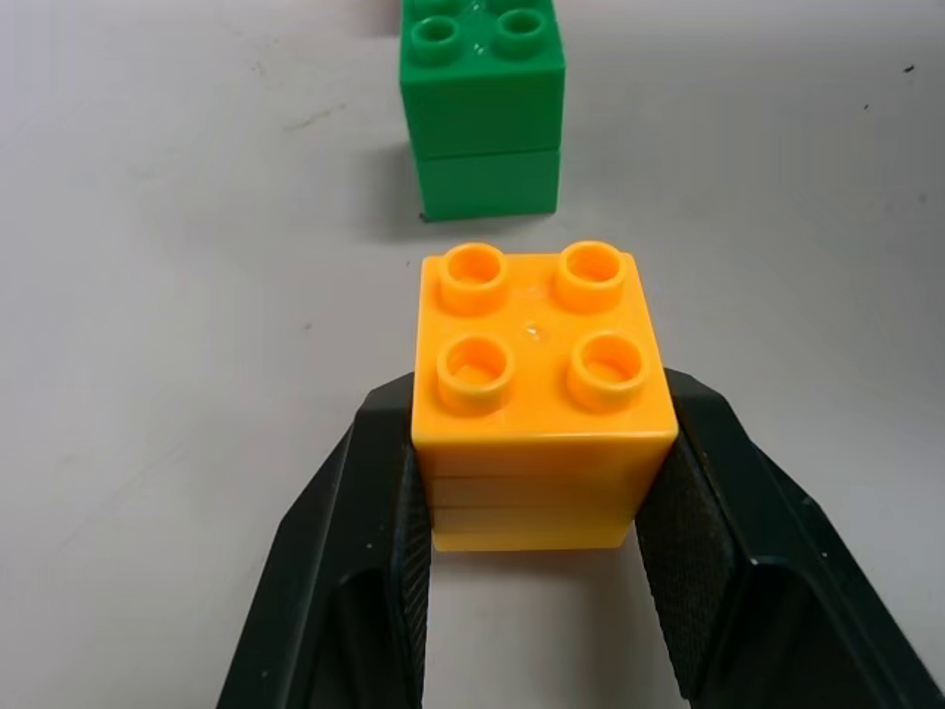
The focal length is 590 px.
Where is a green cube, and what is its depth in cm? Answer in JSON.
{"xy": [483, 104], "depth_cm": 11.8}
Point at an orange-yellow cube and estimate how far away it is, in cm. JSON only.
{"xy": [539, 390], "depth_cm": 7.4}
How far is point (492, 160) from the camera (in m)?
0.131
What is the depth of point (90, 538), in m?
0.113
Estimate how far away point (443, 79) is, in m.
0.113
